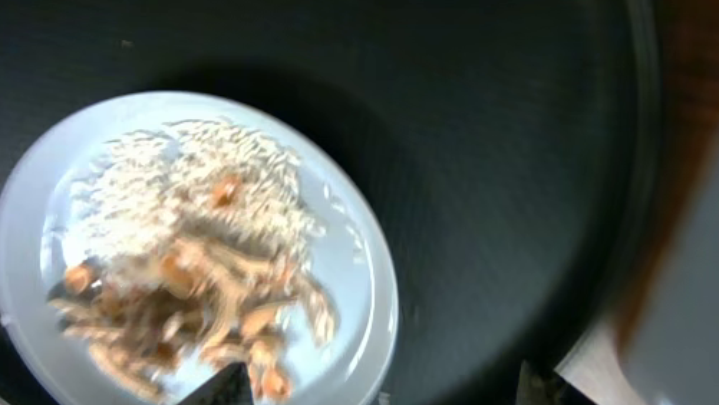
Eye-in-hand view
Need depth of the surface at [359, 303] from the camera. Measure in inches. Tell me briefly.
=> 8.7 inches.
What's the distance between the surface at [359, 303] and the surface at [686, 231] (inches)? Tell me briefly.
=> 6.0 inches or so.
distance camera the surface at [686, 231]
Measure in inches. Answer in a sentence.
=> I'd say 7.8 inches.
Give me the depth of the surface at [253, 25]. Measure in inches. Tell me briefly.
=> 7.9 inches from the camera.
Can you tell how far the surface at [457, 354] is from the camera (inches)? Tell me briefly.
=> Around 8.9 inches.
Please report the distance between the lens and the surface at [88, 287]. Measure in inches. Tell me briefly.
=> About 9.3 inches from the camera.
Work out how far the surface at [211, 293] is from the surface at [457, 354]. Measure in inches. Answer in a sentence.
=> It's about 4.8 inches.
